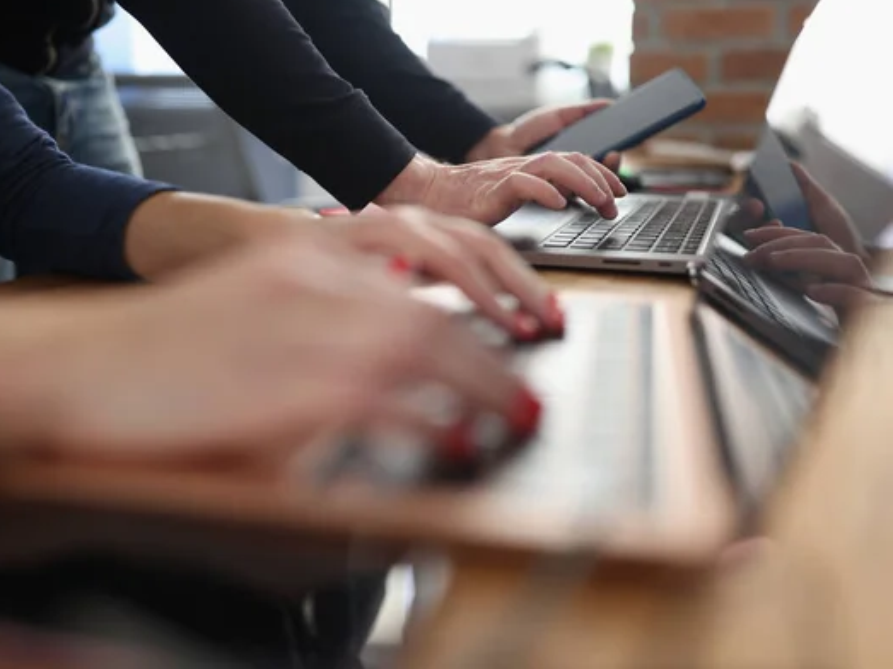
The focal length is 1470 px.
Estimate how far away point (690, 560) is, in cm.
63.3
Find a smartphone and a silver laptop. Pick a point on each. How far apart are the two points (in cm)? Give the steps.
Smartphone: at (632, 118), depth ≈ 136.1 cm
Silver laptop: at (622, 234), depth ≈ 118.4 cm
Gap across the image ≈ 12.5 cm
Depth gap = 136.1 − 118.4 = 17.7 cm
Total distance = √(gap across the image² + depth gap²) = √(12.5² + 17.7²) = 21.7 cm
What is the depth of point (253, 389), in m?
0.657
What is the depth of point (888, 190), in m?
1.046
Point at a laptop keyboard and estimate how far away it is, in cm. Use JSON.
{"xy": [591, 413], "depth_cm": 73.8}
